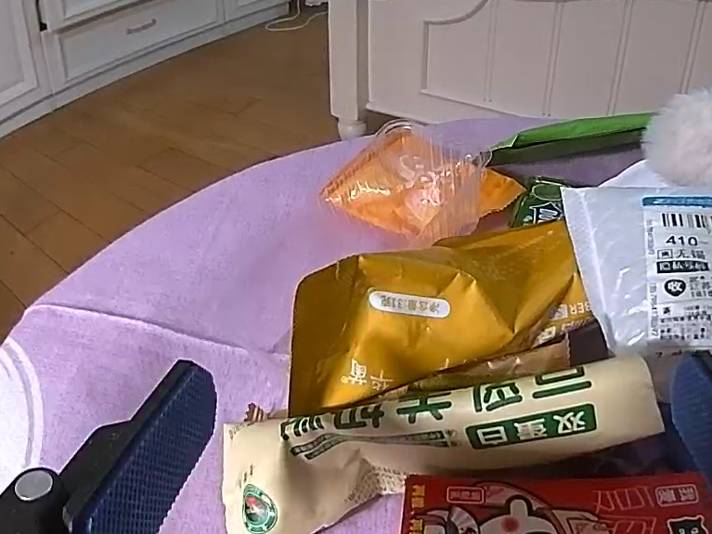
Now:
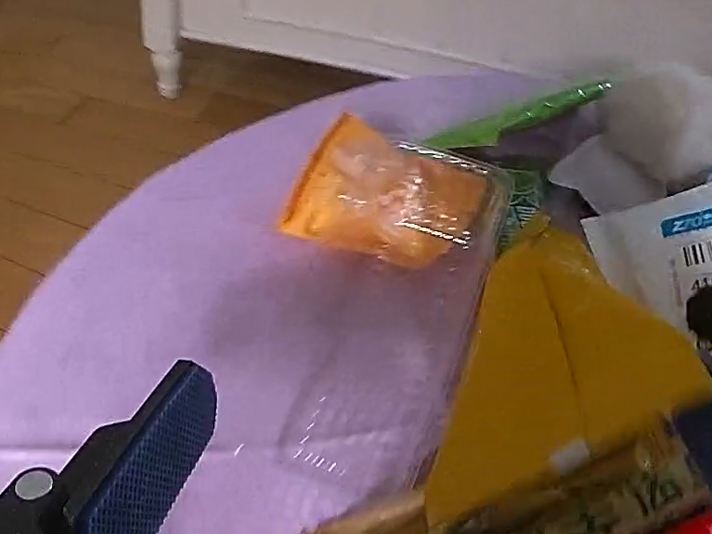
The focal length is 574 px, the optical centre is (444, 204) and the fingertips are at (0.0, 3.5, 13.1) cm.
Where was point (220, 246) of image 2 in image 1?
[283, 215]
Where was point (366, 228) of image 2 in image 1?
[392, 206]
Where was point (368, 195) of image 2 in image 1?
[398, 181]
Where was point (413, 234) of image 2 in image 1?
[430, 215]
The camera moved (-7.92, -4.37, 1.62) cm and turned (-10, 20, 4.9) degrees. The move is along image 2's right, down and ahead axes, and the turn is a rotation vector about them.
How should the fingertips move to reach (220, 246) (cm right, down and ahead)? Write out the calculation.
Match in image 1: (283, 215)
Lens distortion: small
Without the rotation = (283, 215) rotated by (10, -20, -4.9) degrees = (26, 132)
Shift in x = 26 − 220 = -194 px
Pixels from centre = 26 − 444 = -418 px
Depth = (focal length × move right − pixels from centre × move ahead) / shift = (574 × (-7.92) − (-418) × 1.62) / (-194) = (-4546.08 − (-677.16)) / (-194) = -3868.92 / (-194) = 19.9 cm
Right of the camera ≈ -8.2 cm
Down from the camera ≈ 1.5 cm
From the fingertips = (right, down, depth) − fingertips = (-8.2, 1.5, 19.9) − (0.0, 3.5, 13.1) = (-8.2, -2.0, 6.8) cm
Between the fingers? no
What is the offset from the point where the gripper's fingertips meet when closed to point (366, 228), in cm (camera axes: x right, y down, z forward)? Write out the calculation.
Match in image 1: (392, 206)
Lens distortion: small
Without the rotation = (392, 206) rotated by (10, -20, -4.9) degrees = (167, 113)
Shift in x = 167 − 366 = -199 px
Pixels from centre = 167 − 444 = -277 px
Depth = (focal length × move right − pixels from centre × move ahead) / shift = (574 × (-7.92) − (-277) × 1.62) / (-199) = (-4546.08 − (-448.74)) / (-199) = -4097.34 / (-199) = 20.6 cm
Right of the camera = (x − centre x) × depth / focal length = (366 − 444) × 20.6 / 574 = -2.8 cm
Down from the camera = (y − centre y) × depth / focal length = (228 − 204) × 20.6 / 574 = 0.9 cm
From the fingertips = (right, down, depth) − fingertips = (-2.8, 0.9, 20.6) − (0.0, 3.5, 13.1) = (-2.8, -2.6, 7.5) cm
Between the fingers? no
